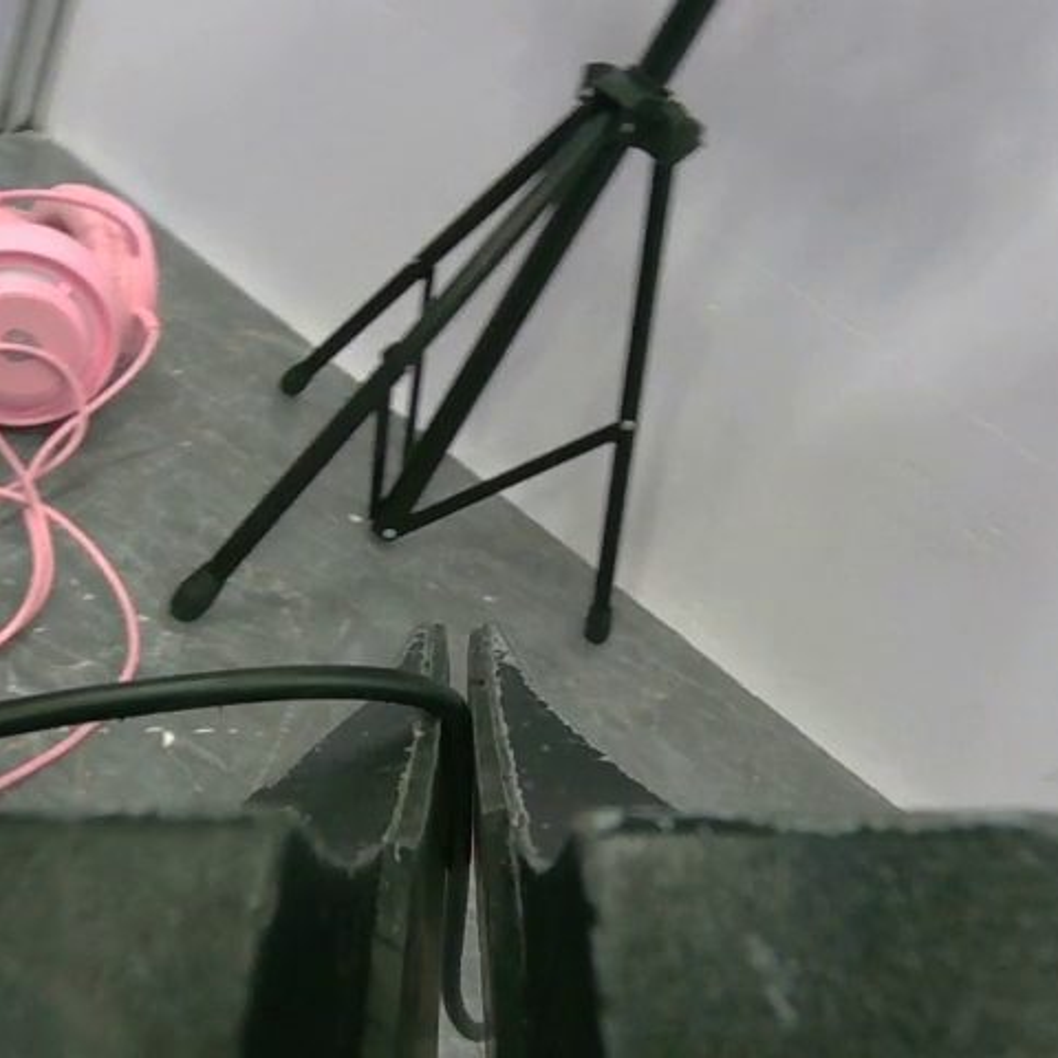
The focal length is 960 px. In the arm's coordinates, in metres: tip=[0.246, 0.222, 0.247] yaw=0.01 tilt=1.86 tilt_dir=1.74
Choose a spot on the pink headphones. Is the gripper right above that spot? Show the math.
Pink headphones: at (36, 276)
Going straight down, the gripper lands: below the image
Gap right in the image ≈ -0.166 m
Gap up in the image ≈ 0.338 m
Image right, in the arm's axes = (cos(yaw), sin(yaw)) = (cos(0.01), sin(0.01)) = (1.000, 0.010)
Image up, in the arm's axes = (-sin(yaw), cos(yaw)) = (-0.010, 1.000)
Move = gap right · image right + gap up · image up = -0.166 · (1.000, 0.010) + 0.338 · (-0.010, 1.000) = (-0.169, 0.336) m
Goal = tip + move = (0.246, 0.222) + (-0.169, 0.336) = (0.077, 0.558) m
Distance to move = √((-0.169)² + 0.336²) = 0.376 m
Lined up (within 0.02 m)? 0.376 ≥ 0.02, so no
